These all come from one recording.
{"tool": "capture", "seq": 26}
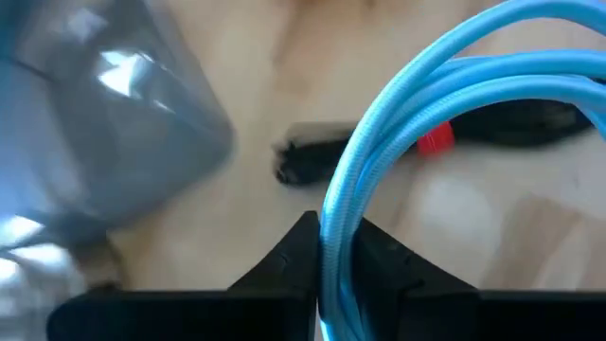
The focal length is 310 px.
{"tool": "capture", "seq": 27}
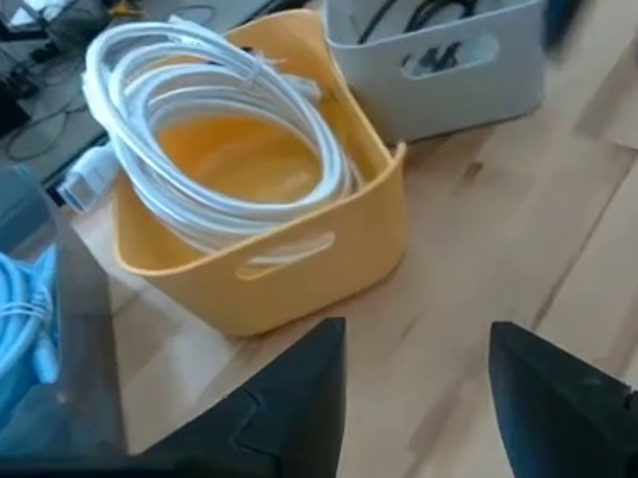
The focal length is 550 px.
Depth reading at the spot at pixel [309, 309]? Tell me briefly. Maybe 29.5 cm.
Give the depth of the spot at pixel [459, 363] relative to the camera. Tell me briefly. Approximately 25.8 cm.
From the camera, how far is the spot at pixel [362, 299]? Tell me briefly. Depth: 30.1 cm.
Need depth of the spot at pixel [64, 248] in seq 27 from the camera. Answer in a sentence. The camera is 33.2 cm from the spot at pixel [64, 248] in seq 27.
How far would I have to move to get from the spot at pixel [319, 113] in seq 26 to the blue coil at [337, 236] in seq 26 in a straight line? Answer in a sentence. My estimate is 13.5 cm.
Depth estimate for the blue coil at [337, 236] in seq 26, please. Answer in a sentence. I'd estimate 8.4 cm.
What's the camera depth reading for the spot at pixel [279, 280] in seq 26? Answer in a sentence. I'd estimate 6.2 cm.
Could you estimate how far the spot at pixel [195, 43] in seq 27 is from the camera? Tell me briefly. About 34.5 cm from the camera.
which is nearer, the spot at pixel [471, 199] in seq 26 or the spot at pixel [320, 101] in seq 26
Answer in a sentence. The closer one is the spot at pixel [471, 199] in seq 26.
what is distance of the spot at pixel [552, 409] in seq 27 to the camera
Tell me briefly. 7.4 cm.
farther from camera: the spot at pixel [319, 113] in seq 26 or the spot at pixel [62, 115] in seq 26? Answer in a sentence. My answer is the spot at pixel [62, 115] in seq 26.
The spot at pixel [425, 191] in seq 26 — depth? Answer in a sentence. It's 18.5 cm away.
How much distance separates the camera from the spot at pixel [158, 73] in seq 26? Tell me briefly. Approximately 23.7 cm.
